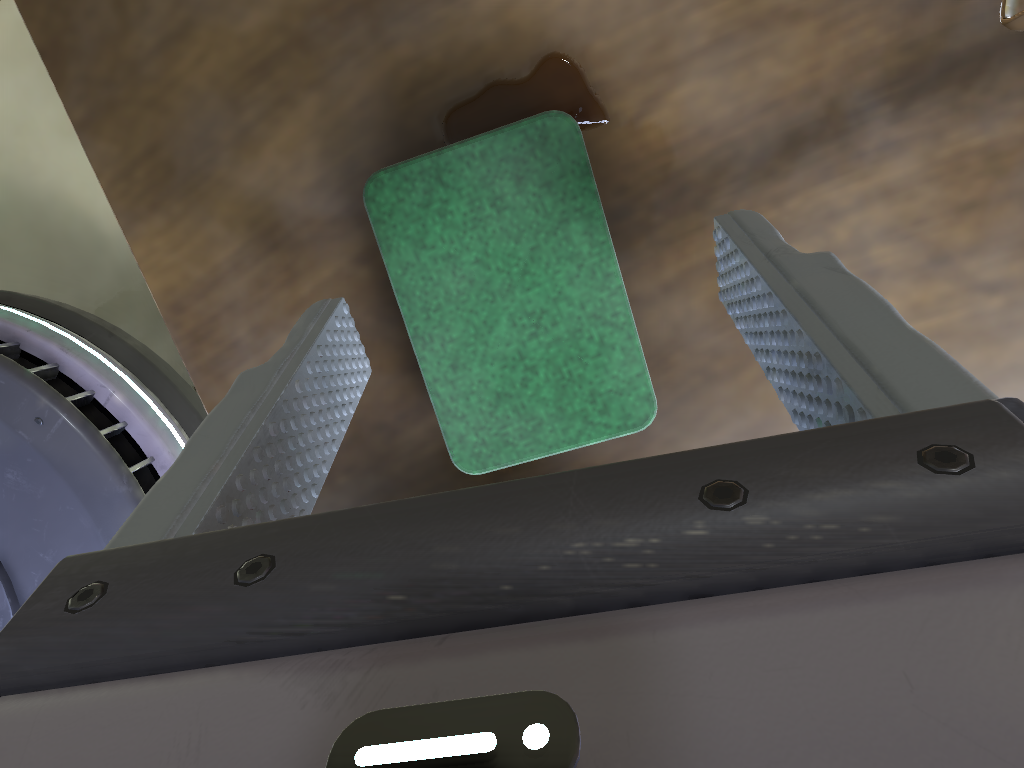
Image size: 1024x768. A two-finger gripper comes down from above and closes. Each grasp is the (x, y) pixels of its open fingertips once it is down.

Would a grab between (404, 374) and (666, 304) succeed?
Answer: Yes

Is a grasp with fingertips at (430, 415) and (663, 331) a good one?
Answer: Yes

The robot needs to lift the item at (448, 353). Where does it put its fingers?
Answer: [[392, 334], [651, 255]]

